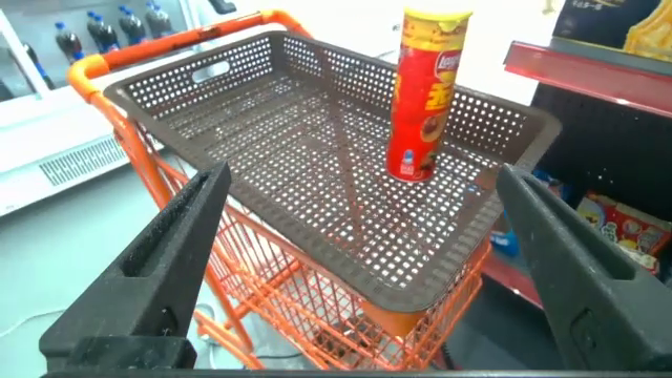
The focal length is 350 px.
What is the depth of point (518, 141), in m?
0.446
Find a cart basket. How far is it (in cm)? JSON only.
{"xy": [263, 63], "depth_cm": 64.7}
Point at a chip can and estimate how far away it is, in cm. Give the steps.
Location: (426, 95)
Endpoints: (393, 91), (452, 98)
Size in the image = sqrt((452 - 393)^2 + (98 - 91)^2) = 59 px
True size: about 6.2 cm
Distance = focal length * true size / size in the image = 350 * 6.2 / 59 = 36.8 cm
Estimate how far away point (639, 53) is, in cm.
42.4
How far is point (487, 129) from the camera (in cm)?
46.6
